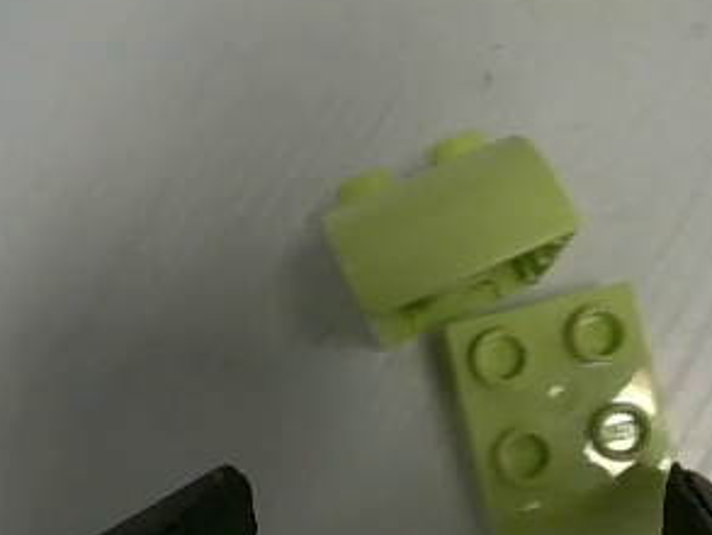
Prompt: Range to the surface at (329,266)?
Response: 0.175 meters.

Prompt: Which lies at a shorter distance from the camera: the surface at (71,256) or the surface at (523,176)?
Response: The surface at (523,176).

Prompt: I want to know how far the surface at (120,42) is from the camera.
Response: 0.185 meters.

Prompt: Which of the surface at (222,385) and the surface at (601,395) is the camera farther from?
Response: The surface at (222,385).

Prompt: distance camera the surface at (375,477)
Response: 0.167 meters.

